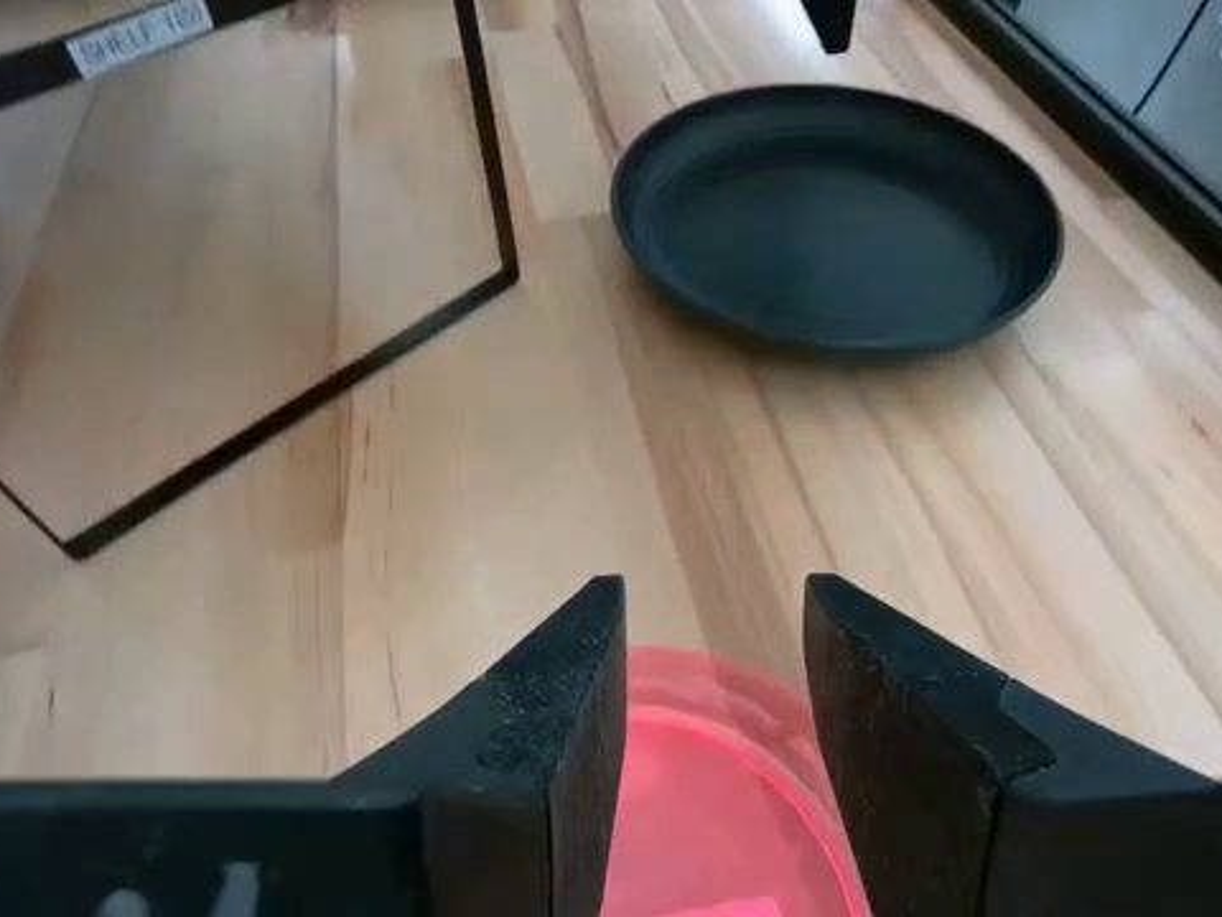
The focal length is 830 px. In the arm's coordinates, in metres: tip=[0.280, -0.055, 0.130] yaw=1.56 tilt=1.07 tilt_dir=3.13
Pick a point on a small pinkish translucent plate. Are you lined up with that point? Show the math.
Small pinkish translucent plate: at (729, 836)
Where the gripper would land if lowered straight down: (684, 887)
Error right in the image ≈ 0.013 m
Error up in the image ≈ 0.012 m
Image right, in the arm's axes = (cos(yaw), sin(yaw)) = (cos(1.56), sin(1.56)) = (0.011, 1.000)
Image up, in the arm's axes = (-sin(yaw), cos(yaw)) = (-1.000, 0.011)
Move = error right × image right + error up × image up = 0.013 × (0.011, 1.000) + 0.012 × (-1.000, 0.011) = (-0.012, 0.013) m
New position = tip + move = (0.280, -0.055) + (-0.012, 0.013) = (0.268, -0.042) m
Distance to move = √((-0.012)² + 0.013²) = 0.018 m
Lined up (within 0.02 m)? 0.018 < 0.02, so yes
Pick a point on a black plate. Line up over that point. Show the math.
Black plate: at (836, 220)
Where the gripper would land if lowered straight down: (684, 887)
Error right in the image ≈ 0.078 m
Error up in the image ≈ 0.279 m
Image right, in the arm's axes = (cos(yaw), sin(yaw)) = (cos(1.56), sin(1.56)) = (0.011, 1.000)
Image up, in the arm's axes = (-sin(yaw), cos(yaw)) = (-1.000, 0.011)
Move = error right × image right + error up × image up = 0.078 × (0.011, 1.000) + 0.279 × (-1.000, 0.011) = (-0.278, 0.081) m
New position = tip + move = (0.280, -0.055) + (-0.278, 0.081) = (0.002, 0.026) m
Distance to move = √((-0.278)² + 0.081²) = 0.290 m
Lined up to begin with (within 0.02 m)? 0.290 ≥ 0.02, so no
